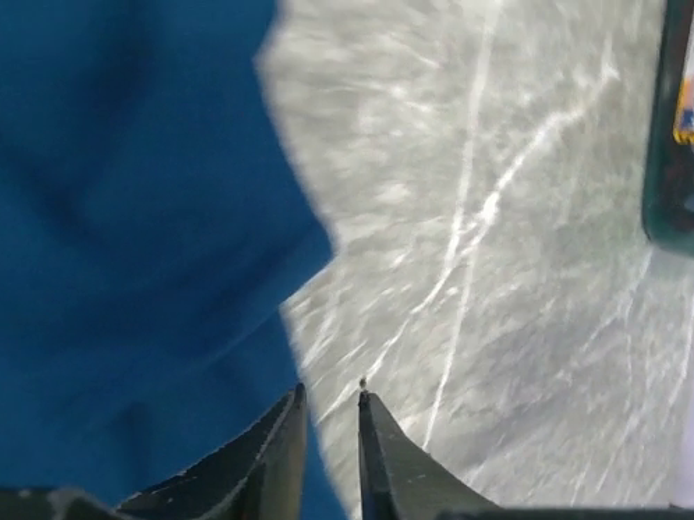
Q1. If you cut the picture in two and binned the half without the part of the basket at (x=669, y=126), which half, left or right, did you bin?
A1. left

Q2. Which direction, left or right, do you sweep the navy tee at (x=91, y=209) to get it farther from the gripper, as the camera sees it?
A2. left

